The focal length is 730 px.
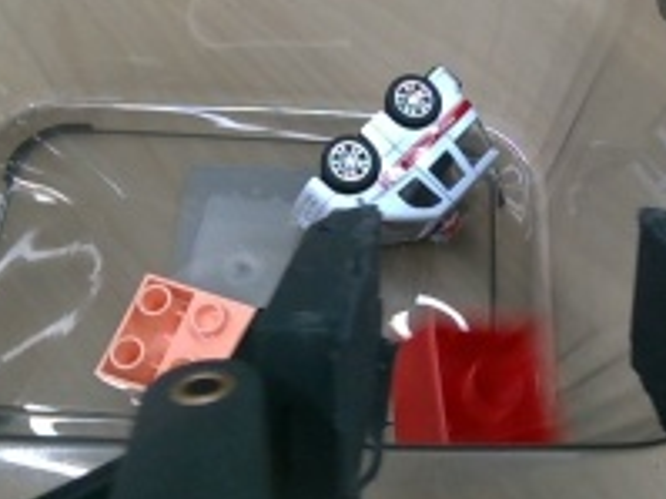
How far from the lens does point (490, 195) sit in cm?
25.1

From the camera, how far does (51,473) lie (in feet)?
0.28

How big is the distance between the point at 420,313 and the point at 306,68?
0.11 meters

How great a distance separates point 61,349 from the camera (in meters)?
0.24

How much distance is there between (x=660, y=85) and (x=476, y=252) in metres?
0.10

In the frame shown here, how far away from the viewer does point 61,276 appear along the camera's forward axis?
25.2 cm

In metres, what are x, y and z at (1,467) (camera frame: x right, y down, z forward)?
(-0.035, 0.023, 0.085)

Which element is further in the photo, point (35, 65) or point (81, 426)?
point (35, 65)

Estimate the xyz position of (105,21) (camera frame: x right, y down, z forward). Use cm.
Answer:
(-8.7, -8.9, 29.5)

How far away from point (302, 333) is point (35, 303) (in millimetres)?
198

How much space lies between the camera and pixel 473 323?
234 mm

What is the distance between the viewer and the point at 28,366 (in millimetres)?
241

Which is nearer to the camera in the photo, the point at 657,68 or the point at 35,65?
the point at 657,68

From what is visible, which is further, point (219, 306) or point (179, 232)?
point (179, 232)

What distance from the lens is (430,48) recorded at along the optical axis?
0.28 meters

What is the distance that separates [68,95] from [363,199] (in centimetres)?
13.5

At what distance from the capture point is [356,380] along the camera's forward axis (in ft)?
0.26
